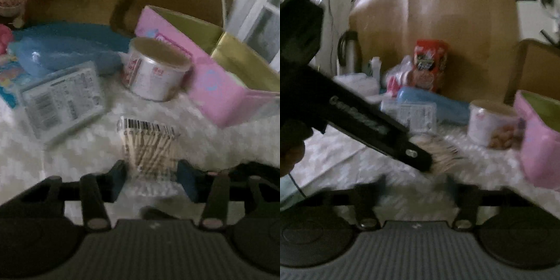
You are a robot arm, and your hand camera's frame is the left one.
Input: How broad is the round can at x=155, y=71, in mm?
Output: Roughly 76 millimeters.
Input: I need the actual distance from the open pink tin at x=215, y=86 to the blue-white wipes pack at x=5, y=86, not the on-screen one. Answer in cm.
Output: Close to 24.4 centimeters.
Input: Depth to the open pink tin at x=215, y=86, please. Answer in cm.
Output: Estimated at 25.1 centimeters.
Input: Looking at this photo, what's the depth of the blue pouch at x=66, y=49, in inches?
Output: Roughly 6.6 inches from the viewpoint.
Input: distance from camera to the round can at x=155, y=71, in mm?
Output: Looks like 221 millimeters.
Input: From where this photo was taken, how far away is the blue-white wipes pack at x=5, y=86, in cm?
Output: Close to 13.1 centimeters.
